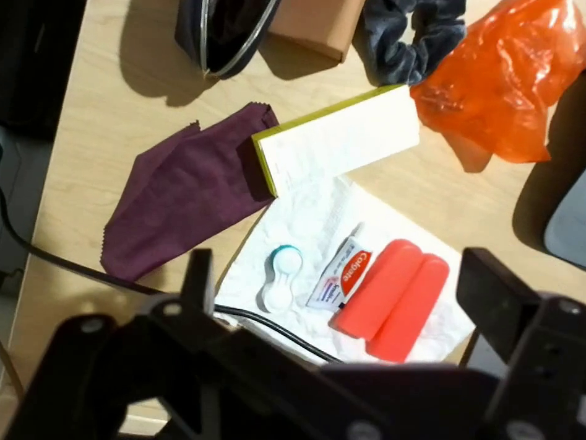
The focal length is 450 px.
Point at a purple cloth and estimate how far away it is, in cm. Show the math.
Pixel: (194, 188)
Edge pixels: (161, 142), (214, 234)
Apparent size = sqrt((214 - 161)^2 + (234 - 142)^2) = 106 px
True size ≈ 9.3 cm
Distance = focal length * true size / apparent size = 450 * 9.3 / 106 = 39.5 cm
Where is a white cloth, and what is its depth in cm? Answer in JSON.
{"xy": [310, 219], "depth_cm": 42.3}
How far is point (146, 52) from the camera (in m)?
0.358
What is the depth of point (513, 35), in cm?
36.5
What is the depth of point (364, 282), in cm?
44.6
